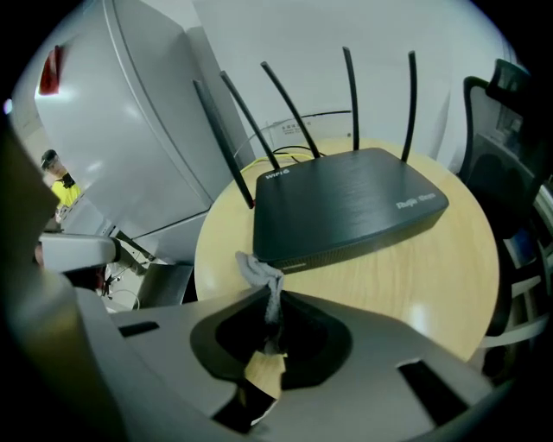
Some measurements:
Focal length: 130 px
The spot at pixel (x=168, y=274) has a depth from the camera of 0.496 m.
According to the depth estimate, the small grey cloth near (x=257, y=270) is 0.122 m from the camera.
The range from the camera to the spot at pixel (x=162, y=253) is 0.507 m.
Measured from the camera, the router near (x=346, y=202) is 0.136 m away.
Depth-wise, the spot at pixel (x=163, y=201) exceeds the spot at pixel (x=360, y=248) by 0.194 m.
